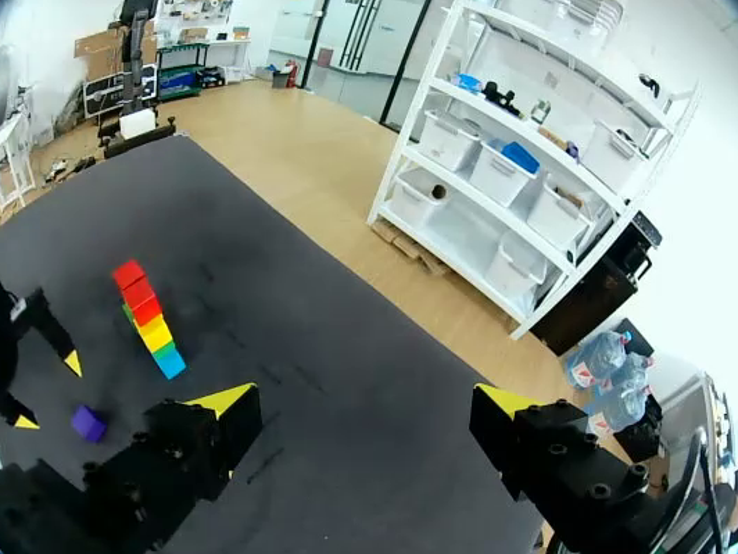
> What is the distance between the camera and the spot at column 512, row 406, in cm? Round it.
9 cm
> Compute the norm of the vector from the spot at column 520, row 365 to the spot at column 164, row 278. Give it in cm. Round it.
155 cm
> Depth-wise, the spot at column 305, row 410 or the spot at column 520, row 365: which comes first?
The spot at column 305, row 410
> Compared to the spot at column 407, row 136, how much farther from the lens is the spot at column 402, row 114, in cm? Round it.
148 cm
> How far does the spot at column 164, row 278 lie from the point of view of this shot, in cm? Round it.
36 cm
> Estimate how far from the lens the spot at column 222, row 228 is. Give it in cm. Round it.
46 cm
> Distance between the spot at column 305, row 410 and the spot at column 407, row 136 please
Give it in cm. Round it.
138 cm
